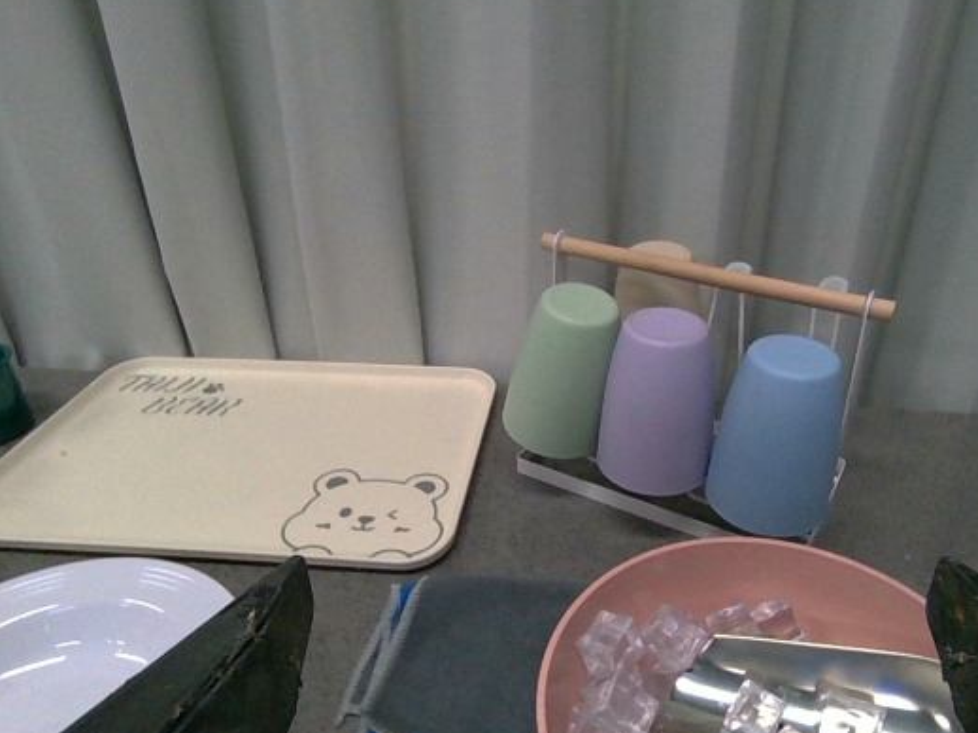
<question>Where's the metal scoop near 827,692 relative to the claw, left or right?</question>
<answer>right</answer>
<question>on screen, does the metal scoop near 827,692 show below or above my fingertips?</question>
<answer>below</answer>
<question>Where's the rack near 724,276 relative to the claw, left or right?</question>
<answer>right</answer>
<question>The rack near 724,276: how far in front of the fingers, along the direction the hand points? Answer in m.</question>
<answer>0.414m</answer>
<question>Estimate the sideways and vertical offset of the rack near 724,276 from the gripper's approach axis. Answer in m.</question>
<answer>right 0.114m, down 0.110m</answer>
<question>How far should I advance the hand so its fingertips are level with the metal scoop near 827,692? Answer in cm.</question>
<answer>13.9cm</answer>
